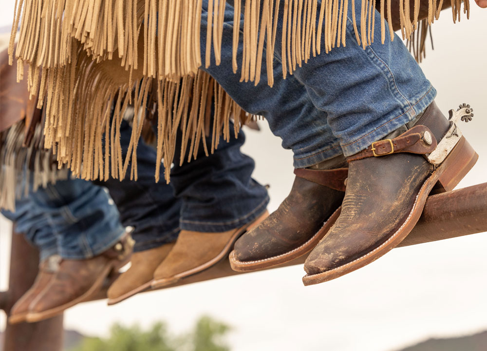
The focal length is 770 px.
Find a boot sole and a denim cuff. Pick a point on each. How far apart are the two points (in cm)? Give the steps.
Boot sole: at (438, 175), depth ≈ 100.0 cm
Denim cuff: at (392, 123), depth ≈ 97.3 cm
Difference in the image plane ≈ 9.3 cm
Depth difference = 100.0 - 97.3 = 2.7 cm
Distance = √(difference in the image plane² + depth difference²) = √(9.3² + 2.7²) = 9.7 cm
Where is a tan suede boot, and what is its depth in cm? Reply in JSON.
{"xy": [197, 253], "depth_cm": 140.3}
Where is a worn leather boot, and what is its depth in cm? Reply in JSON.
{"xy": [392, 191], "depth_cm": 96.8}
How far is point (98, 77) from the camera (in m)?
1.193
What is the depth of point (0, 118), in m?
1.447
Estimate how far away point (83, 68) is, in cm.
115.1
